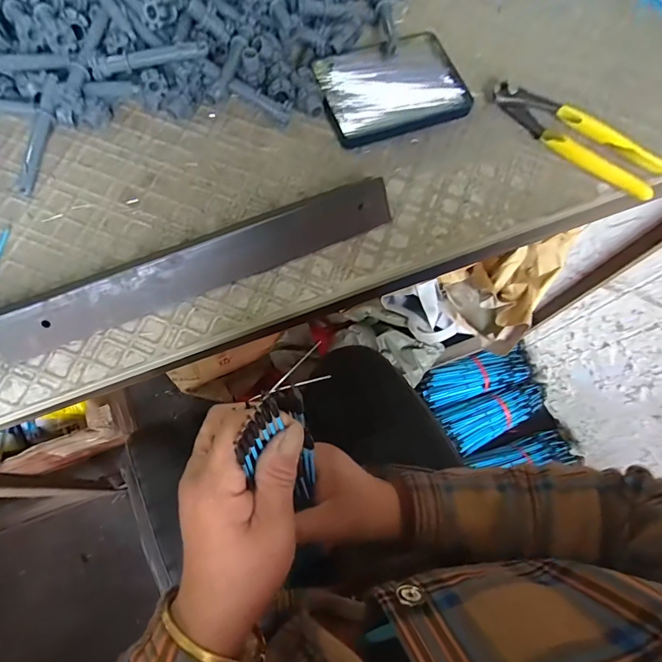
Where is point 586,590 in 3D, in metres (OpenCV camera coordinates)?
(0.124, 0.128, 0.199)

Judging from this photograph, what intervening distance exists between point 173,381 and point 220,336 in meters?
0.75

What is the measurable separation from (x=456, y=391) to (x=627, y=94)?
0.69m

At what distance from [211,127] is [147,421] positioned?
2.744 ft

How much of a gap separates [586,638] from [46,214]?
17.44 inches

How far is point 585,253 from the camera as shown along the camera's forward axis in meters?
0.91

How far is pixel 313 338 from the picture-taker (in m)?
0.99

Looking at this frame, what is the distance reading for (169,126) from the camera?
0.39m

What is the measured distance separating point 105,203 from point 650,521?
1.514 ft

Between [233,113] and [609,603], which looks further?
[233,113]

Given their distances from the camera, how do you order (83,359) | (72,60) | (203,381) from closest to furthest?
(83,359) → (72,60) → (203,381)

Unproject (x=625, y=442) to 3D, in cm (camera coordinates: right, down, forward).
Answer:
(64.4, 25.6, 94.7)

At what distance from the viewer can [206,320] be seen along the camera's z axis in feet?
1.05

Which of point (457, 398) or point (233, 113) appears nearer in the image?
point (233, 113)

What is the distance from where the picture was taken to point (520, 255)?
2.861 ft

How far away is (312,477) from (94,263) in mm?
240

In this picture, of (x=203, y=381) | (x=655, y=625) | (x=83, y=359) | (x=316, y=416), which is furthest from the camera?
(x=203, y=381)

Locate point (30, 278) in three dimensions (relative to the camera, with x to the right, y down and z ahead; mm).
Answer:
(-236, -39, 318)

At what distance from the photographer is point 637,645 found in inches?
6.44

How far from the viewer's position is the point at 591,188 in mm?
410

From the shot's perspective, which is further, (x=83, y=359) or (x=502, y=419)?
(x=502, y=419)

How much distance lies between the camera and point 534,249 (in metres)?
0.89

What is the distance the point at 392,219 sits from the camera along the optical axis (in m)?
0.38
